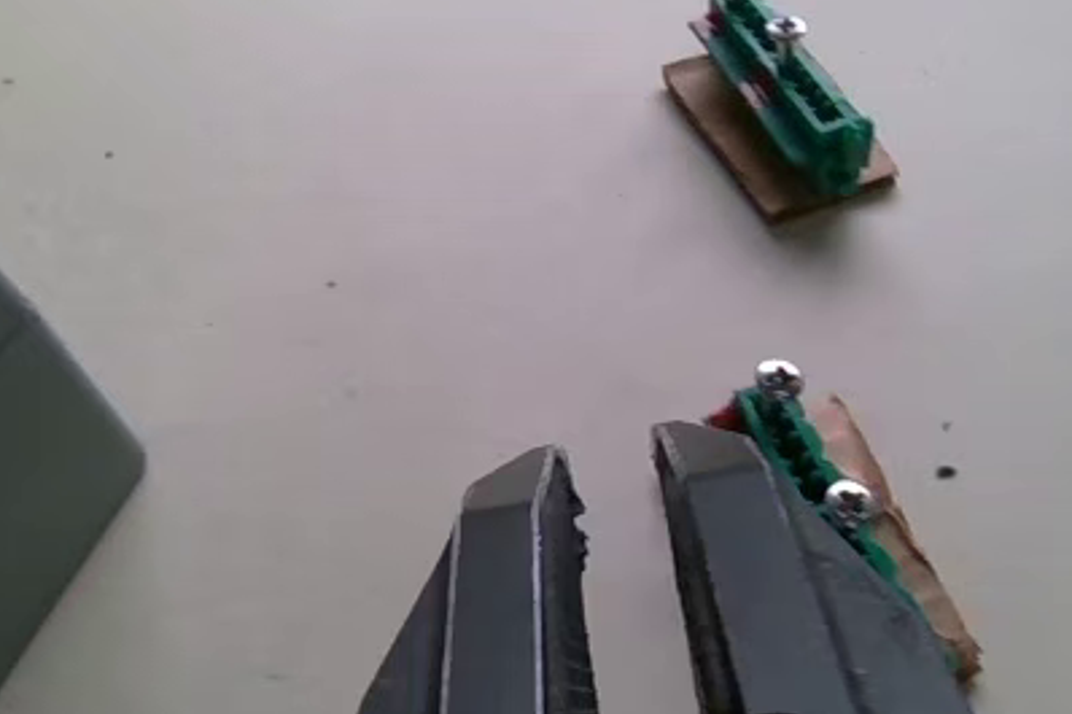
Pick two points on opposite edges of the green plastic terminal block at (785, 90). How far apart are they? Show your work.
Physical size: about 1.3 cm
Edges: (754, 113), (820, 65)
Size in the image = sqrt((820 - 754)^2 + (113 - 65)^2) = 82 px
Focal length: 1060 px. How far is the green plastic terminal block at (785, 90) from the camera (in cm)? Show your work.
Depth = focal length * physical size / size in the image = 1060 * 1.3 / 82 = 16.8 cm
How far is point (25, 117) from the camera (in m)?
0.20
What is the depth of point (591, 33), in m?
0.20
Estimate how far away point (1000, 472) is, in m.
0.15
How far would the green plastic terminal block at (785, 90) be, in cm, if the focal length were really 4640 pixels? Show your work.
Depth = focal length * physical size / size in the image = 4640 * 1.3 / 82 = 73.6 cm
